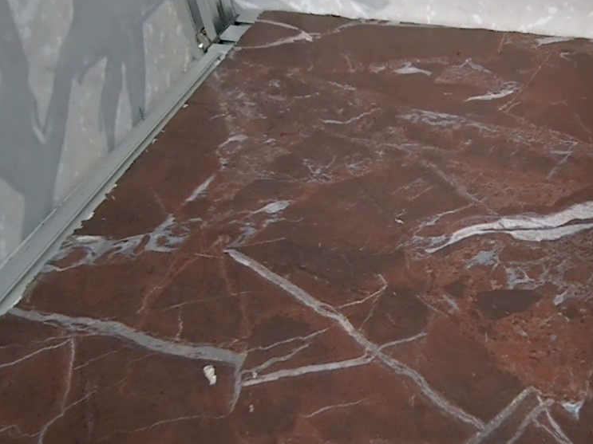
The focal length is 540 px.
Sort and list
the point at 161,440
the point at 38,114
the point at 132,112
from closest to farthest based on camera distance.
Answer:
the point at 161,440 < the point at 38,114 < the point at 132,112

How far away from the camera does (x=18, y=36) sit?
0.37 metres

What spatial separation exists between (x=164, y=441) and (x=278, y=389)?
0.04 m

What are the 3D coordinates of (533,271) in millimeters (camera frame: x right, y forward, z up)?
(105, 222, -20)

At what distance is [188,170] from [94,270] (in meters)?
0.07

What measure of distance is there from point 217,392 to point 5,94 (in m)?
0.23

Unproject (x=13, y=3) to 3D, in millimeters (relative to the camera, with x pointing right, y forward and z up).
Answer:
(-148, 364, 112)

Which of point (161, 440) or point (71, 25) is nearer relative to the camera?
point (161, 440)

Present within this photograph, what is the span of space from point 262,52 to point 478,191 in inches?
7.75

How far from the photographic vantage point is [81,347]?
24.4cm

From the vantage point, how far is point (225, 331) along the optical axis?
23.4 centimetres

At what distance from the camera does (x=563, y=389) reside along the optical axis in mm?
181

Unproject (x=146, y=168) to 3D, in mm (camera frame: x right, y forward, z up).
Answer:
(-74, 324, 25)

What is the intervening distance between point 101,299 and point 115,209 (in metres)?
0.06

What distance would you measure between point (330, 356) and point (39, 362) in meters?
0.11

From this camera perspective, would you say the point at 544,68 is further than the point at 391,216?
Yes

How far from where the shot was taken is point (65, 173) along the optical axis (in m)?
0.40

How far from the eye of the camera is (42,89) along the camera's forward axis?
384 millimetres

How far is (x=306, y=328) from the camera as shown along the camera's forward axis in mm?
226

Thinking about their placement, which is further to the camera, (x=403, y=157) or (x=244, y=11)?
(x=244, y=11)

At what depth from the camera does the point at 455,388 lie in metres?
0.19

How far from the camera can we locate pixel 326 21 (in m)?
0.42

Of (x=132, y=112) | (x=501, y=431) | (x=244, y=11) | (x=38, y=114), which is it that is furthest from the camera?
(x=244, y=11)
